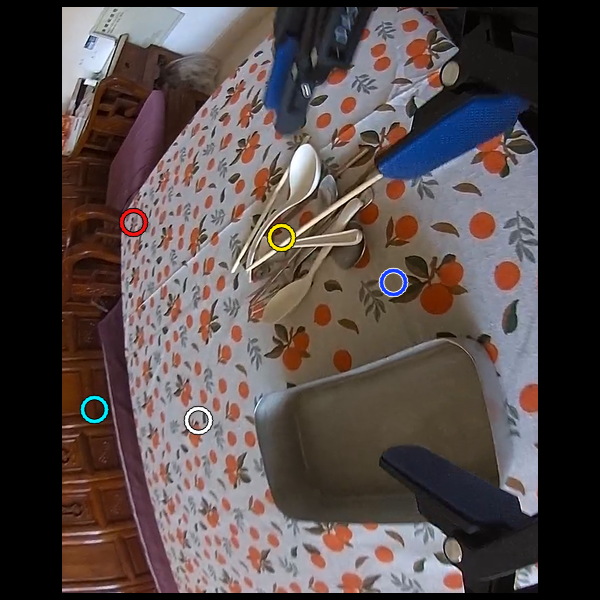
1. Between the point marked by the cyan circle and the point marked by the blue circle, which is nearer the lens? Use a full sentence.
When the point marked by the blue circle and the point marked by the cyan circle are compared by distance to the camera, the closer is the point marked by the blue circle.
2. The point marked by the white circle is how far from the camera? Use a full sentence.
The camera depth at the point marked by the white circle is 472 millimeters.
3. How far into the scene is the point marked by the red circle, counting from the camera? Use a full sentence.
The camera is separated from the point marked by the red circle by 740 millimeters.
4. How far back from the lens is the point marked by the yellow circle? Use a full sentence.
Relative to the camera, the point marked by the yellow circle sits at a depth of 377 millimeters.
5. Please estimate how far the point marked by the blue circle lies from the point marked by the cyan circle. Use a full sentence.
The 3D distance between the point marked by the blue circle and the point marked by the cyan circle comes to 1293 millimeters.
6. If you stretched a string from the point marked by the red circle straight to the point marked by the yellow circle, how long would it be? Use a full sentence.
The point marked by the red circle and the point marked by the yellow circle sit about 541 millimeters from each other.
